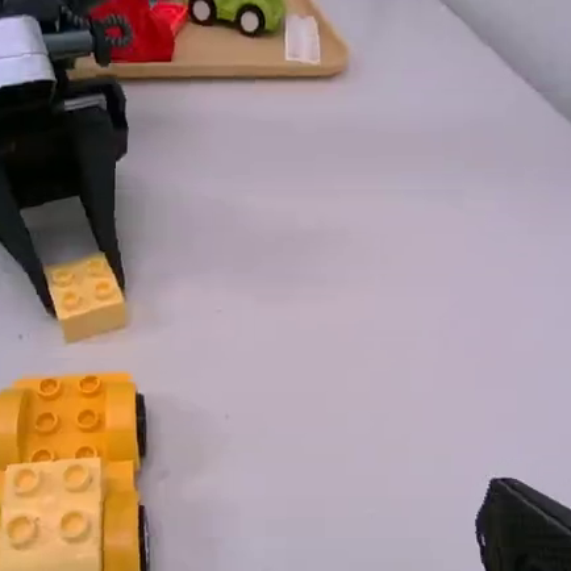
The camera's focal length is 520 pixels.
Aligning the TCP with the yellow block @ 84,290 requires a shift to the left.
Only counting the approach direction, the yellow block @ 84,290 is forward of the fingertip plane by 164 millimetres.
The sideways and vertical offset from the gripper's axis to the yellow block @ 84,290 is 75 millimetres left and 24 millimetres down.
